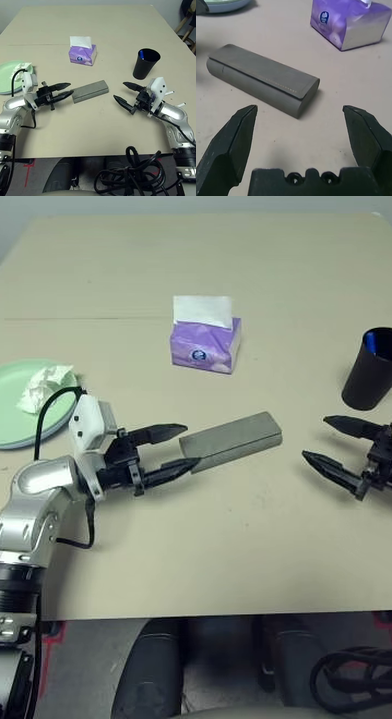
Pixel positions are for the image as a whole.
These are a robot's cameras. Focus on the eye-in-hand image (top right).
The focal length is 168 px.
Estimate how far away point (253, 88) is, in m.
0.21
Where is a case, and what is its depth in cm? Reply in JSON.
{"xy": [263, 79], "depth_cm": 20.5}
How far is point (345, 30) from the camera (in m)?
0.28
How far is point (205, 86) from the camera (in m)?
0.23
